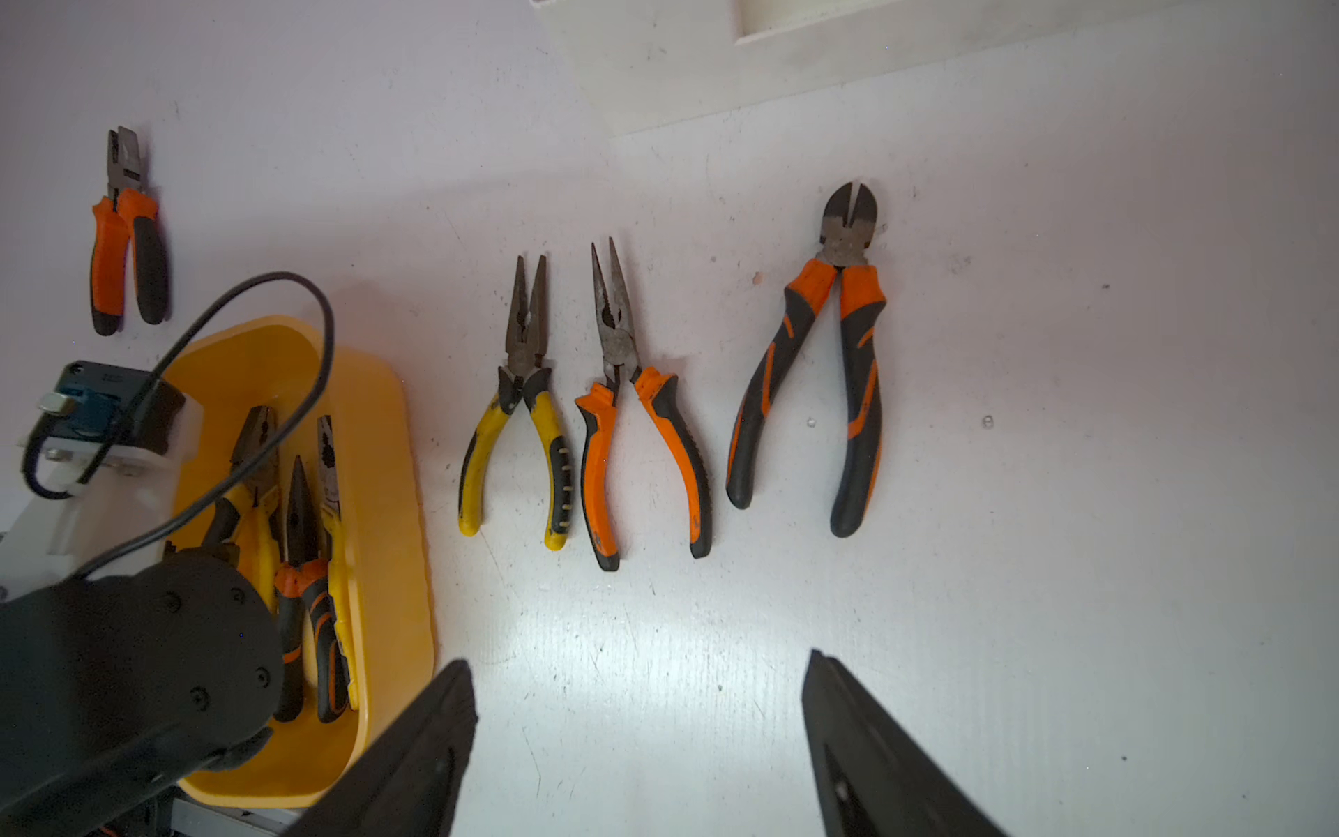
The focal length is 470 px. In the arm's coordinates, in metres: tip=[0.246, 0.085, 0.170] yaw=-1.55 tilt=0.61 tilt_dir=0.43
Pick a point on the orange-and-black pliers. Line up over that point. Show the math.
Orange-and-black pliers: pixel (848, 222)
Going straight down, the gripper lands at: (736, 549)
Offset right in the image ≈ 0.058 m
Offset up in the image ≈ 0.155 m
Image right, in the arm's axes = (cos(yaw), sin(yaw)) = (cos(-1.55), sin(-1.55)) = (0.021, -1.000)
Image up, in the arm's axes = (-sin(yaw), cos(yaw)) = (1.000, 0.021)
Move = offset right · image right + offset up · image up = 0.058 · (0.021, -1.000) + 0.155 · (1.000, 0.021) = (0.156, -0.055) m
Target = tip + move = (0.246, 0.085) + (0.156, -0.055) = (0.402, 0.030) m
Distance to move = √(0.156² + (-0.055)²) = 0.165 m
Lined up already (within 0.02 m)? 0.165 ≥ 0.02, so no
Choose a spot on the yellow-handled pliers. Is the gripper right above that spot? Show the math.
Yellow-handled pliers: pixel (523, 379)
Going straight down, the gripper lands at: (736, 549)
Offset right in the image ≈ -0.125 m
Offset up in the image ≈ 0.090 m
Image right, in the arm's axes = (cos(yaw), sin(yaw)) = (cos(-1.55), sin(-1.55)) = (0.021, -1.000)
Image up, in the arm's axes = (-sin(yaw), cos(yaw)) = (1.000, 0.021)
Move = offset right · image right + offset up · image up = -0.125 · (0.021, -1.000) + 0.090 · (1.000, 0.021) = (0.087, 0.127) m
Target = tip + move = (0.246, 0.085) + (0.087, 0.127) = (0.333, 0.212) m
Distance to move = √(0.087² + 0.127²) = 0.154 m
Lined up (within 0.02 m)? 0.154 ≥ 0.02, so no
